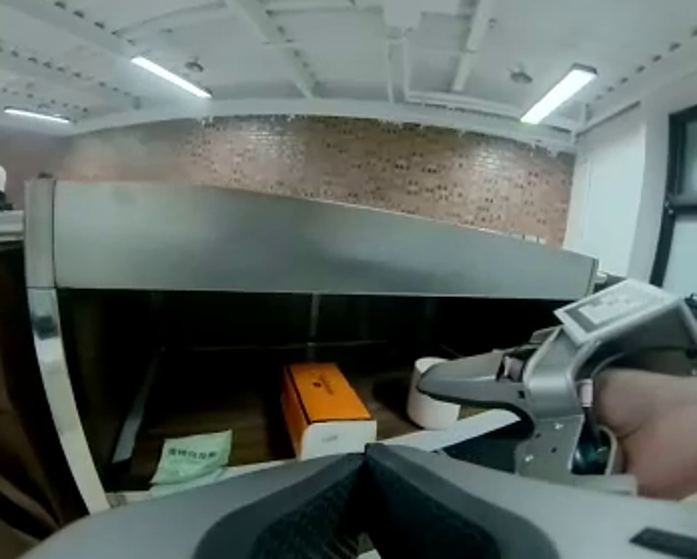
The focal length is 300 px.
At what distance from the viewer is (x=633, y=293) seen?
5.90 inches

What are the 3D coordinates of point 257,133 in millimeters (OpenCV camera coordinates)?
(-1185, -1917, 3711)

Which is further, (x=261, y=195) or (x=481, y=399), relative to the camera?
(x=261, y=195)

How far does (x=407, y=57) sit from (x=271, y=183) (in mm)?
2166

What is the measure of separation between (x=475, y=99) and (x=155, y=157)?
4.262 meters

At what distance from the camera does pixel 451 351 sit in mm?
790

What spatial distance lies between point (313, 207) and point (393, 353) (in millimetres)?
572

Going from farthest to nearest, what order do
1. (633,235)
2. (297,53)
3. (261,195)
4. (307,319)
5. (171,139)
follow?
(171,139)
(297,53)
(633,235)
(307,319)
(261,195)

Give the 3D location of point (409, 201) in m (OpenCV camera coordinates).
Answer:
(0.736, -0.957, 3.597)

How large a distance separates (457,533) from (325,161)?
3.930 meters

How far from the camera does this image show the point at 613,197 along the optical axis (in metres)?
2.481

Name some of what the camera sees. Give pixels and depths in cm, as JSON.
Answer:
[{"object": "green packet", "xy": [193, 459], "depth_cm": 29.9}]

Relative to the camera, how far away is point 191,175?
12.527ft

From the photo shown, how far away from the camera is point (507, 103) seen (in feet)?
10.113

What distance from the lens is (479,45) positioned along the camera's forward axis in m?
2.035

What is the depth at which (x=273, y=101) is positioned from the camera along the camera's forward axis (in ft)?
11.923

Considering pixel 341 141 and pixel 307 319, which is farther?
pixel 341 141

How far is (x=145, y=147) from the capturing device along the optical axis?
3838 millimetres
